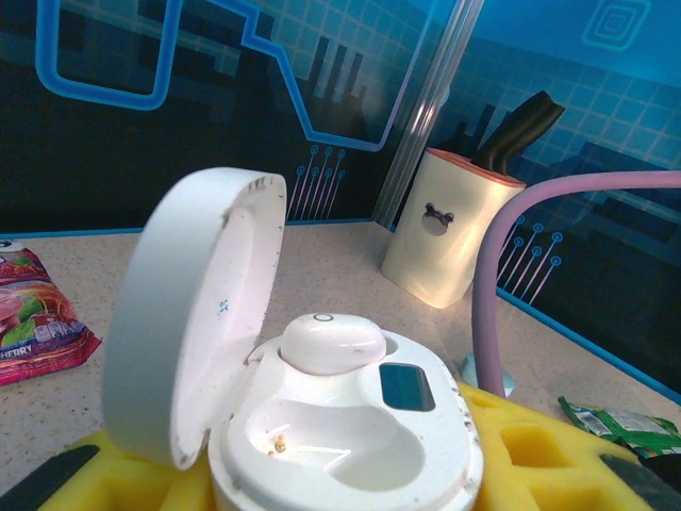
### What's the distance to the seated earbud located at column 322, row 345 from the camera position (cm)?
~7.5 cm

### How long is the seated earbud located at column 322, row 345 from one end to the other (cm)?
~2.0 cm

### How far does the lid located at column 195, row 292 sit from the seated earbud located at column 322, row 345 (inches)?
~1.4 in

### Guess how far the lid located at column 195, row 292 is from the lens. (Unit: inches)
~1.7 in

